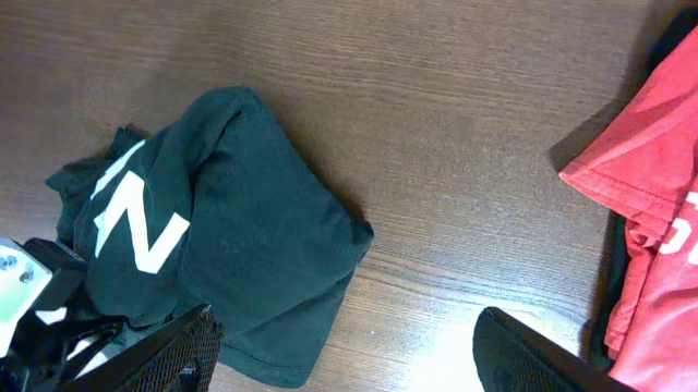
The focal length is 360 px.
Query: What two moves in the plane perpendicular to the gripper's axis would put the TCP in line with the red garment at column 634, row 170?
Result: right by 232 millimeters / down by 28 millimeters
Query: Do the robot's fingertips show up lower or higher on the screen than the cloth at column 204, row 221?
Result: lower
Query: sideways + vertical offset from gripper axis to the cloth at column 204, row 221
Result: left by 109 millimeters / down by 59 millimeters
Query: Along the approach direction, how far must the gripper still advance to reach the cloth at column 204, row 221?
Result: ~164 millimeters
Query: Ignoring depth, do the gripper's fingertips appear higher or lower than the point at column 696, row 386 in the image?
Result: higher
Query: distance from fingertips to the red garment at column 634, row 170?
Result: ~305 millimeters
